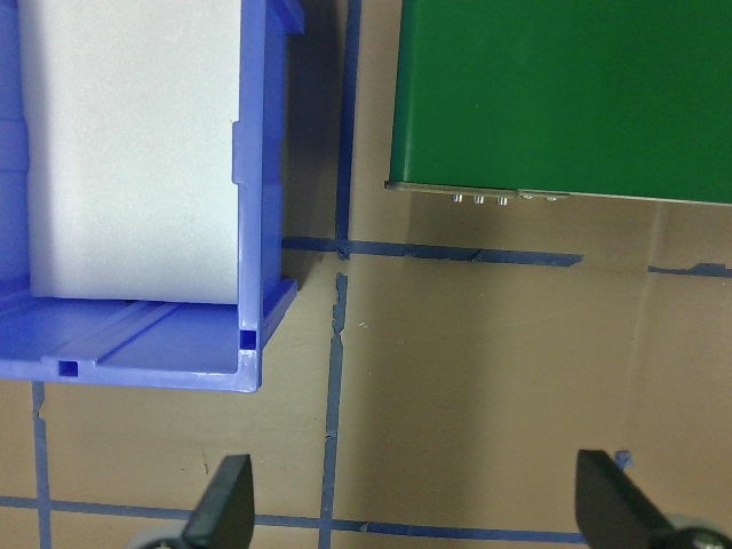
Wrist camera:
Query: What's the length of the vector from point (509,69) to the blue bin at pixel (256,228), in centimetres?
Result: 17.6 cm
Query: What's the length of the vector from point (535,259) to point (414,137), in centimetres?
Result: 14.7 cm
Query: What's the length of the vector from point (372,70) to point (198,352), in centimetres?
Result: 22.9 cm
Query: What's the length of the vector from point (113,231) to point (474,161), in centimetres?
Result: 25.1 cm
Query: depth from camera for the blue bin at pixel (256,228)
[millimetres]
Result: 266 mm
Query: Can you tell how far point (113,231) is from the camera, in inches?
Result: 14.6 in
